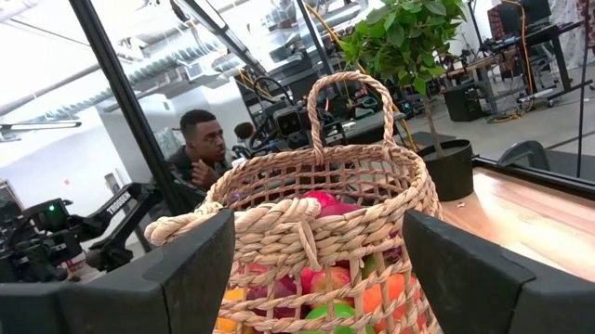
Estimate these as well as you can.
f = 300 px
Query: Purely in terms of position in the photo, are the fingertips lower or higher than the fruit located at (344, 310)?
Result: Higher.
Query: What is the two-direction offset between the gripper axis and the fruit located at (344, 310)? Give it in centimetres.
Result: 2.4 cm right, 11.7 cm down.
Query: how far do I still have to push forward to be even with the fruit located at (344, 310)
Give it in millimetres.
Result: Approx. 72 mm.
